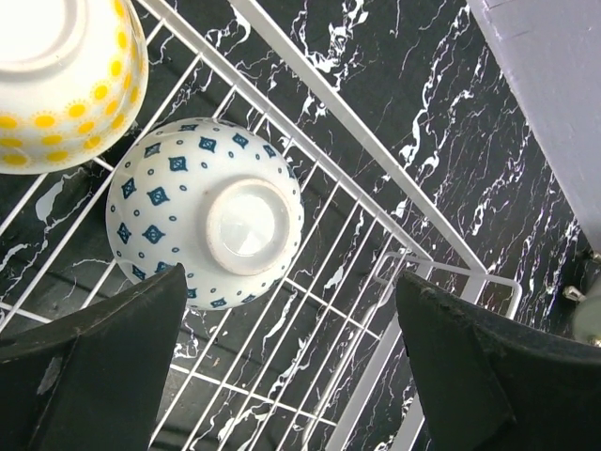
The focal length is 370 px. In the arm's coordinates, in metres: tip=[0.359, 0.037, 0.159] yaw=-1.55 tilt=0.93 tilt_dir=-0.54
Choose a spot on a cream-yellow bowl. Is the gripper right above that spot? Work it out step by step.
Cream-yellow bowl: at (66, 76)
Spot straight below the gripper: (243, 258)
Gap right in the picture: about -0.070 m
Gap up in the picture: about 0.076 m
Picture right, in the arm's axes = (cos(yaw), sin(yaw)) = (cos(-1.55), sin(-1.55)) = (0.021, -1.000)
Picture up, in the arm's axes = (-sin(yaw), cos(yaw)) = (1.000, 0.021)
Move = gap right * picture right + gap up * picture up = -0.070 * (0.021, -1.000) + 0.076 * (1.000, 0.021) = (0.075, 0.072) m
New position = tip + move = (0.359, 0.037) + (0.075, 0.072) = (0.434, 0.109) m
Length of the move = sqrt(0.075^2 + 0.072^2) = 0.104 m
Lined up (within 0.02 m)? 0.104 >= 0.02, so no
